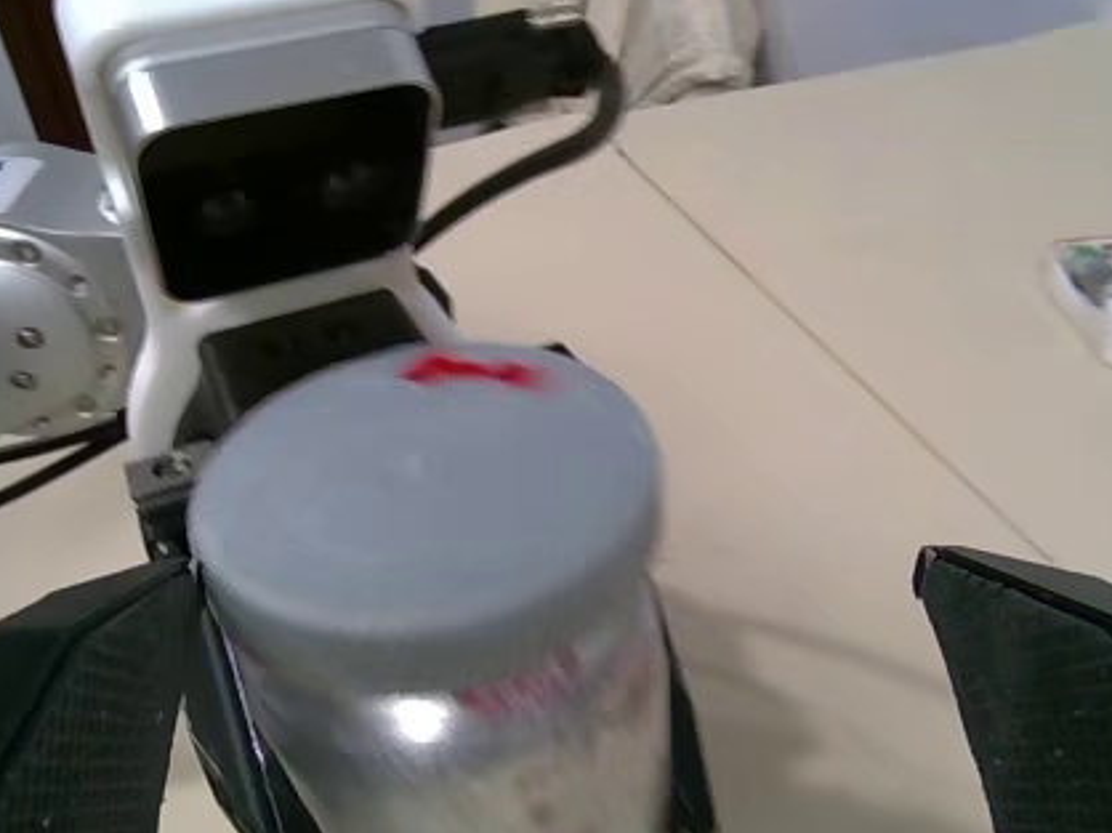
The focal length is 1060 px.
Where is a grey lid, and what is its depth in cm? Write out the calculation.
Location: (413, 522)
Opposite edges: (189, 527), (657, 508)
Apparent size = sqrt((657 - 189)^2 + (527 - 508)^2) = 468 px
Actual size: about 4.5 cm
Depth = focal length * actual size / apparent size = 1060 * 4.5 / 468 = 10.2 cm
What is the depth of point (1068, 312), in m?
0.46
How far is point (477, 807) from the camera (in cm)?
10.2
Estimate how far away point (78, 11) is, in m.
0.13
